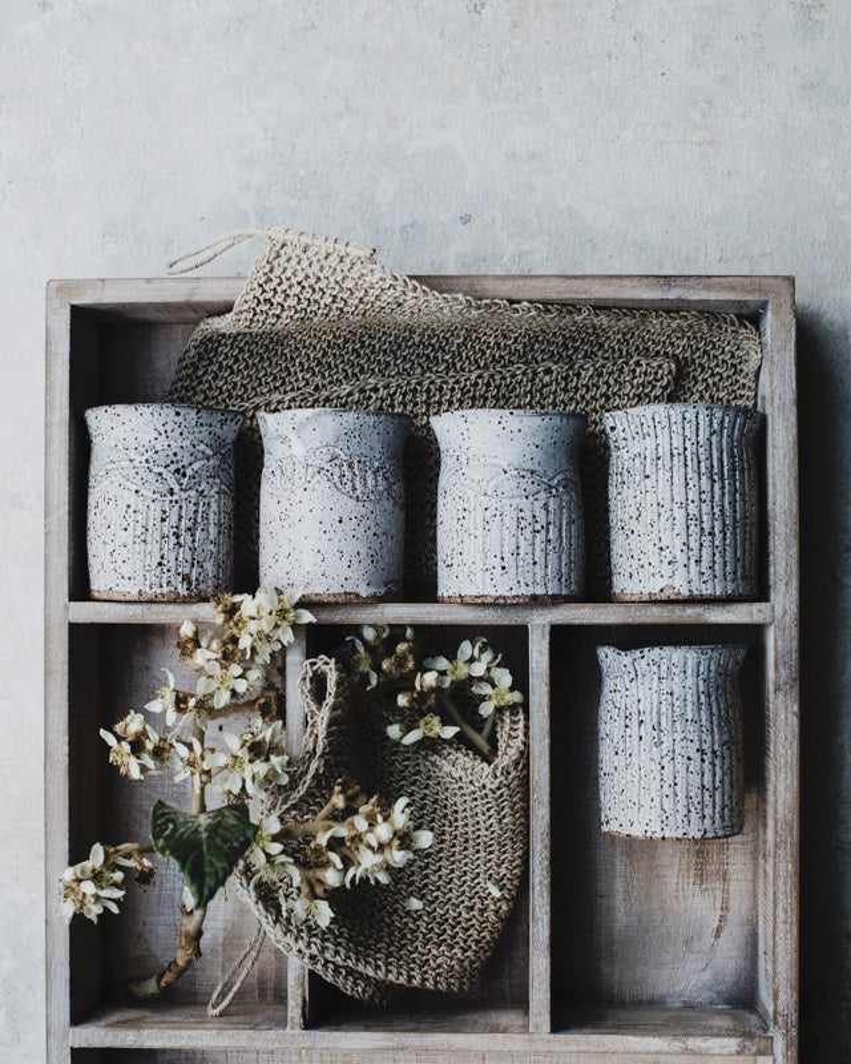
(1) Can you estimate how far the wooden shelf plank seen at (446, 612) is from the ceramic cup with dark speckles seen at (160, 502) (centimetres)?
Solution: Just about 15.7 cm.
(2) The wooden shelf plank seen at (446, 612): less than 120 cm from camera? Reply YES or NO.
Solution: YES.
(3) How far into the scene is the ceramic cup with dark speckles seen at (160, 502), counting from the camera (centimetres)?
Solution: It's roughly 81.0 cm from the lens.
